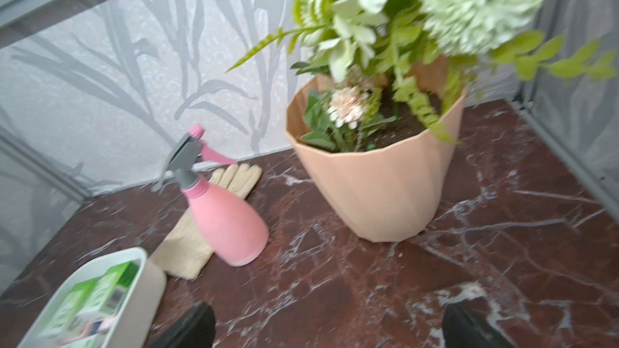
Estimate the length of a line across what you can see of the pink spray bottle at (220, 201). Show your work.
Real size: about 19.0 cm
Endpoints: (172, 152), (264, 247)
Size in the image = sqrt((264 - 172)^2 + (247 - 152)^2) = 132 px
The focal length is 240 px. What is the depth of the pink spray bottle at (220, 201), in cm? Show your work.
Depth = focal length * real size / size in the image = 240 * 19.0 / 132 = 34.5 cm
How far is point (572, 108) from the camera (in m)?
0.408
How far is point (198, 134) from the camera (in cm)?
30.3
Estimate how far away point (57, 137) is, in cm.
62.2
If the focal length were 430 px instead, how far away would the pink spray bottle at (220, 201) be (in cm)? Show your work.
Depth = focal length * real size / size in the image = 430 * 19.0 / 132 = 61.9 cm
